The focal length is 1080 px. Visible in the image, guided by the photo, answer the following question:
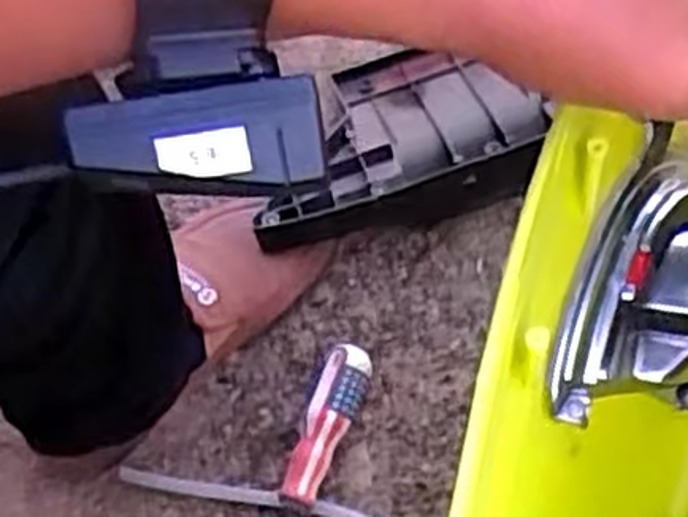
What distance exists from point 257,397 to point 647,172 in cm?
40.8

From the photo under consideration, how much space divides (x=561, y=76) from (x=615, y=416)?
0.661ft

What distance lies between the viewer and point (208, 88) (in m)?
0.301

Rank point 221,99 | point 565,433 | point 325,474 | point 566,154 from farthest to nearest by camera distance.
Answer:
1. point 325,474
2. point 565,433
3. point 566,154
4. point 221,99

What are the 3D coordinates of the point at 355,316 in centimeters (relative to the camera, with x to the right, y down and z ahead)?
(0.9, 4.2, 78.9)

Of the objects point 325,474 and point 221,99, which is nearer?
point 221,99

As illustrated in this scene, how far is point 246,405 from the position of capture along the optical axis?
77.6cm

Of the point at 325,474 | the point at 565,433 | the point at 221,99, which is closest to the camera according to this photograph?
the point at 221,99

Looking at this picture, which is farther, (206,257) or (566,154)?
(206,257)

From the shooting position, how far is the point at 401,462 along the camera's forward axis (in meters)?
0.738

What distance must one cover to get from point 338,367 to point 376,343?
4.6 centimetres

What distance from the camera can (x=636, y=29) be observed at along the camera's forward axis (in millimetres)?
293

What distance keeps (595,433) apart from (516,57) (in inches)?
8.03

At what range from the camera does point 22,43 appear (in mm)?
297

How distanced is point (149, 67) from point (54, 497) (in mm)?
536

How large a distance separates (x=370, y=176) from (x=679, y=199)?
0.358 m

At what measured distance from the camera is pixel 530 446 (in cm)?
40.3

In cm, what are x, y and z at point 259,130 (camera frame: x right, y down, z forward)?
(-2.3, -3.5, 29.9)

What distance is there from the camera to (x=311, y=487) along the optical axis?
0.717 metres

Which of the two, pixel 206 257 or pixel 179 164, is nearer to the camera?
pixel 179 164

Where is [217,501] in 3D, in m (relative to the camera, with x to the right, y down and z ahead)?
(-0.085, 0.165, 0.750)

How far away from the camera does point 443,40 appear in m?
0.305

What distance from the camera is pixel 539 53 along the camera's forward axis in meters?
0.299
